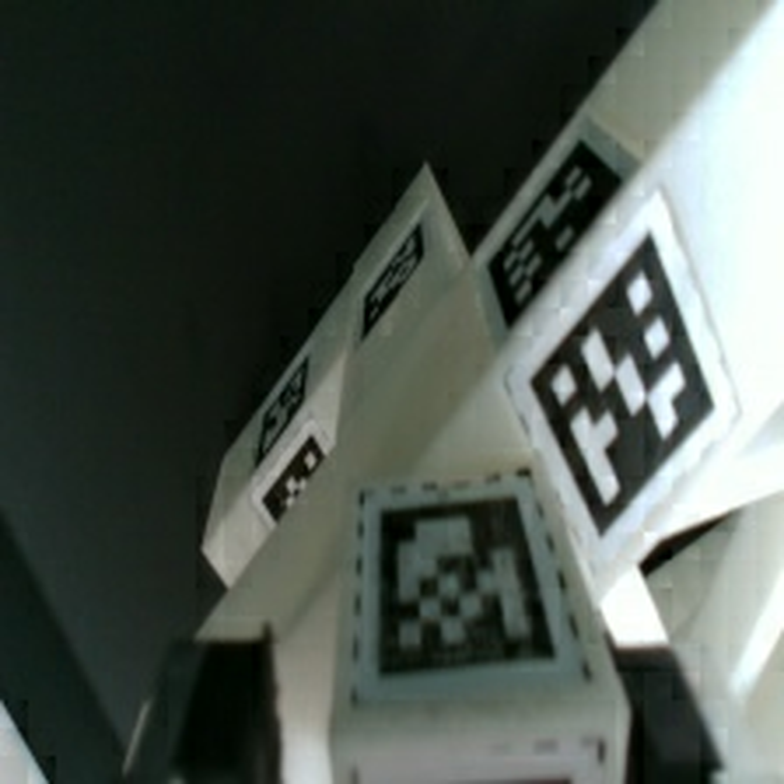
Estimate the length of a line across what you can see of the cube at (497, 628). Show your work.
Physical size ≈ 2.9 cm
Edge pixels: (341, 628), (596, 628)
Size in the image = 596 − 341 = 255 px
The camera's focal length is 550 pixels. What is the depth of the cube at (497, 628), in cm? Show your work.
Distance from the camera = focal length × physical size / size in the image = 550 × 2.9 / 255 = 6.3 cm
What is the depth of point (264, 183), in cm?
16.8
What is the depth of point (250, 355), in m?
0.18
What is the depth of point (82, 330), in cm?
17.7
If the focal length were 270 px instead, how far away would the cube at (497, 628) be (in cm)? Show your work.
Distance from the camera = focal length × physical size / size in the image = 270 × 2.9 / 255 = 3.1 cm
